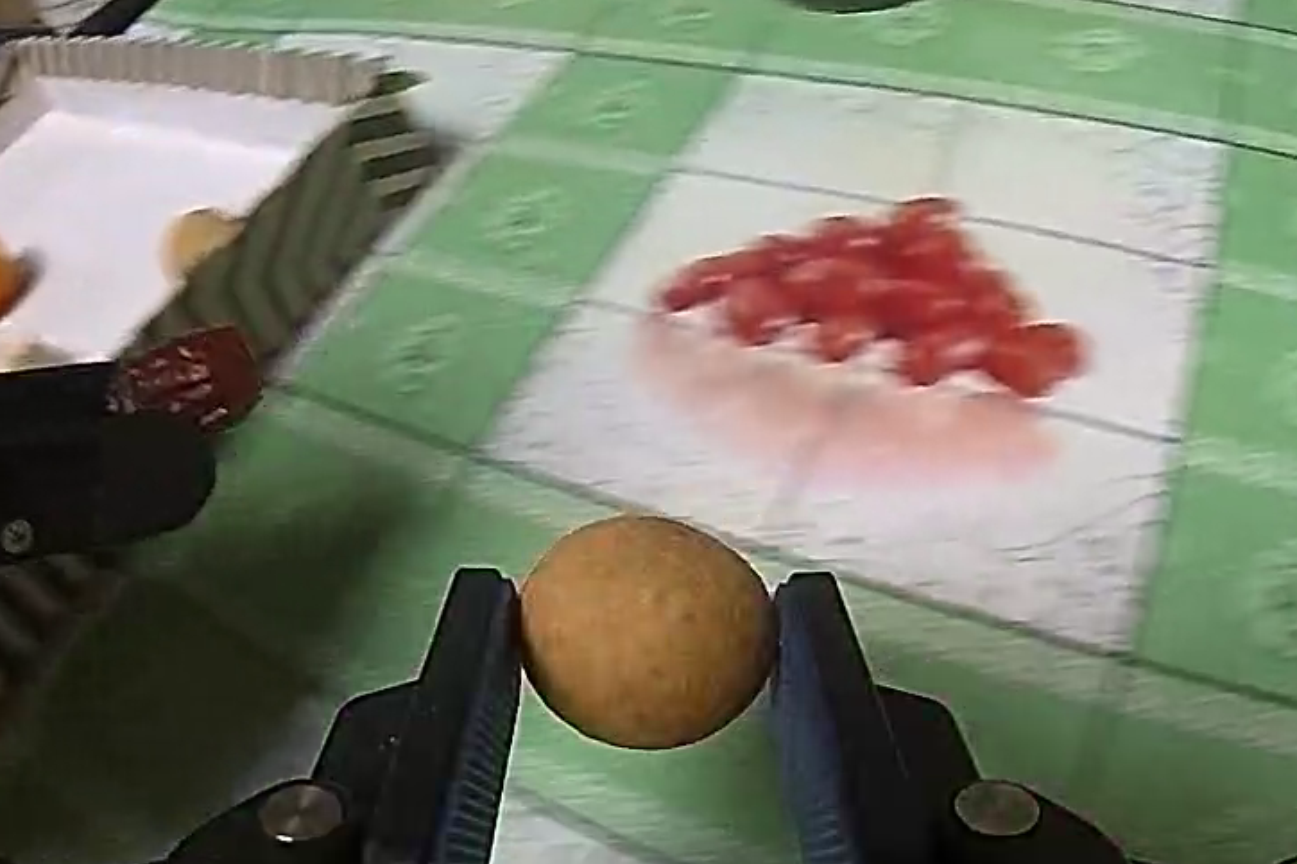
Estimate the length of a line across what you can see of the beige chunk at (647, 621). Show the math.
Real size ~ 2.5 cm
Edge pixels: (642, 516), (653, 747)
Size in the image = sqrt((653 - 642)**2 + (747 - 516)**2) = 231 px
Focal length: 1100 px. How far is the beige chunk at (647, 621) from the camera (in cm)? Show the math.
Distance from the camera = focal length * real size / size in the image = 1100 * 2.5 / 231 = 11.9 cm
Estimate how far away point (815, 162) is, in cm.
27.4
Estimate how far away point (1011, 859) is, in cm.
7.2
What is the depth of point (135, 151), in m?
0.362
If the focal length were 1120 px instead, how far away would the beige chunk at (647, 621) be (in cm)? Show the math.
Distance from the camera = focal length * real size / size in the image = 1120 * 2.5 / 231 = 12.1 cm
